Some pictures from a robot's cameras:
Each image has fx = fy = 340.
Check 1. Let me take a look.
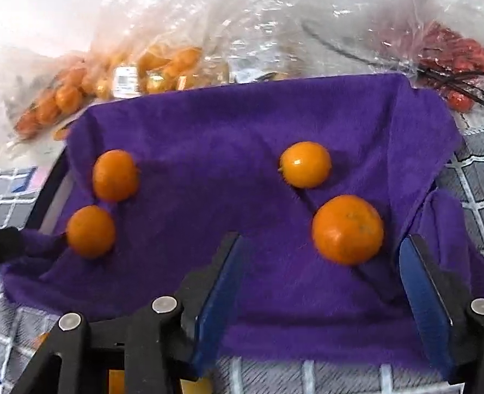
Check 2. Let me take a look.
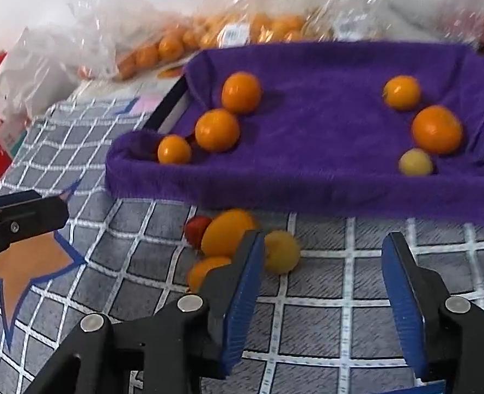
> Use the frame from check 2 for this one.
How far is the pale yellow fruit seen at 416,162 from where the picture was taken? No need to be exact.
9 in.
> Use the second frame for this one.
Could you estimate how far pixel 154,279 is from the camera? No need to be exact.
10 in.
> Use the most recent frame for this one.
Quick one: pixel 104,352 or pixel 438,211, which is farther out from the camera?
Pixel 438,211.
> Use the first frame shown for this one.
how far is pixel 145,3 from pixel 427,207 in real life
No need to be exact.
14 in.
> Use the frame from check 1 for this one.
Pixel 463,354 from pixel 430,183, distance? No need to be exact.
6 in.
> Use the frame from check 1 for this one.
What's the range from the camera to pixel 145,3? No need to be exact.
13 in.
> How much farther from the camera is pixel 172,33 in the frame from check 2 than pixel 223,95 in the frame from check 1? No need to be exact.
8 in.
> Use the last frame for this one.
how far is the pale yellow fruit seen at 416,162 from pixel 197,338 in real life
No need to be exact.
8 in.
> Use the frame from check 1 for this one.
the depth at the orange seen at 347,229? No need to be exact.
7 in.
